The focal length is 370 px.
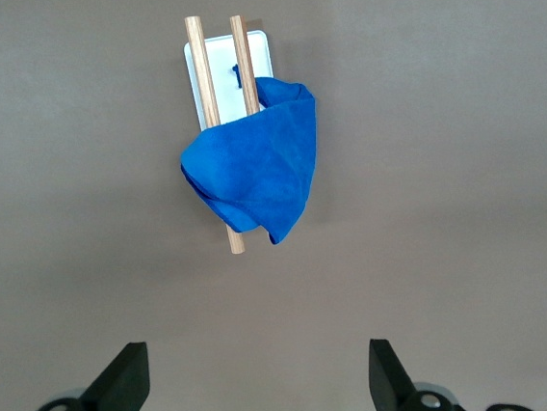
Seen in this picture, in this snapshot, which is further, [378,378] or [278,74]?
[278,74]

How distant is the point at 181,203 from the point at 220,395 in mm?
324

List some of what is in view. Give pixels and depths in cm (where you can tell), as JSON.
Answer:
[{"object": "rack", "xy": [257, 51]}, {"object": "towel", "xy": [257, 168], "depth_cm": 39.5}]

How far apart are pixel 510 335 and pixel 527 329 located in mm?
28

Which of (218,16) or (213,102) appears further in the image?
(218,16)

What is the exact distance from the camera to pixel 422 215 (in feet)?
1.76

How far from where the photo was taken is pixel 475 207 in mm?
537

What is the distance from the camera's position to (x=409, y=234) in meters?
0.55

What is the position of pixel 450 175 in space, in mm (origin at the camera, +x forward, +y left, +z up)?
(524, -252, 43)

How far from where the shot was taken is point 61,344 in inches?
22.55

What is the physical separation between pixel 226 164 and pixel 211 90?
0.07m

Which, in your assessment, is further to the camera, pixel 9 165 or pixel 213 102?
pixel 9 165

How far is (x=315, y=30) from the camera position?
0.47 metres

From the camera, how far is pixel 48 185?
512 mm

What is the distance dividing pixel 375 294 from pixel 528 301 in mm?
251

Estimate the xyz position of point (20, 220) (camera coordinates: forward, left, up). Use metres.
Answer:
(0.523, 0.350, -0.021)

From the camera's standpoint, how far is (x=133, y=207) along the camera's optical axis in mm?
523

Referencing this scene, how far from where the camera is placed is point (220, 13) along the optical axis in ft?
1.53
